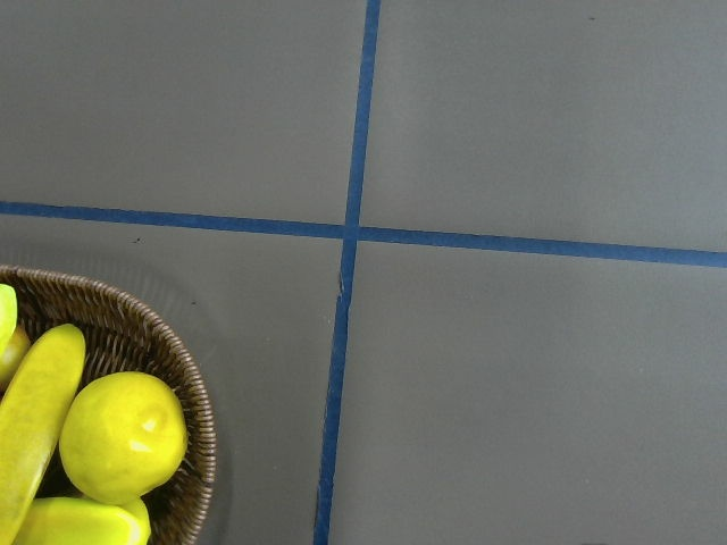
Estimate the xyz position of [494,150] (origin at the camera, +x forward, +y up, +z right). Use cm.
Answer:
(37.4, 8.6, 9.2)

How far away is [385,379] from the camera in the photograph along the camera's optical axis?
36.5 cm

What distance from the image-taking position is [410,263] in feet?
1.219

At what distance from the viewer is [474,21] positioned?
38.5 cm

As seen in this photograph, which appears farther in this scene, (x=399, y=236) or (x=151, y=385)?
(x=399, y=236)

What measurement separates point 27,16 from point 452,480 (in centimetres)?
48.4

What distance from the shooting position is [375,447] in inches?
14.21

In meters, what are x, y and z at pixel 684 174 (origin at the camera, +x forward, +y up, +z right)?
(0.360, 0.066, 0.220)

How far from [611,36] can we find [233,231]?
306 mm

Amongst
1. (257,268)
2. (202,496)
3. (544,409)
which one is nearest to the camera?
(202,496)

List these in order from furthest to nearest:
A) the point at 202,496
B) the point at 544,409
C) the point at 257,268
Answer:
the point at 257,268 > the point at 544,409 > the point at 202,496

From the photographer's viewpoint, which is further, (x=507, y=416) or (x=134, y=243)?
(x=134, y=243)

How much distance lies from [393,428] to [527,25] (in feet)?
0.998

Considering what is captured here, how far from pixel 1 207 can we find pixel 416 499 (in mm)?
378

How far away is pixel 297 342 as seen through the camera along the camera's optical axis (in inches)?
14.66

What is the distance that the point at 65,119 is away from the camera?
1.335ft

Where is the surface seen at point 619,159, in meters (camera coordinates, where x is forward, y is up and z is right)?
(0.366, 0.078, 0.177)

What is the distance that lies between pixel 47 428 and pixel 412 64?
1.117 feet

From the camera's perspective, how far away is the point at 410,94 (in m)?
0.384

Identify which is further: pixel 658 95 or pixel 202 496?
pixel 658 95

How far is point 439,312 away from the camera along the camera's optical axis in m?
0.366

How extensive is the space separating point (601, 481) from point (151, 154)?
0.394 metres

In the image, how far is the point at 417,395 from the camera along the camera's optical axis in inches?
14.26
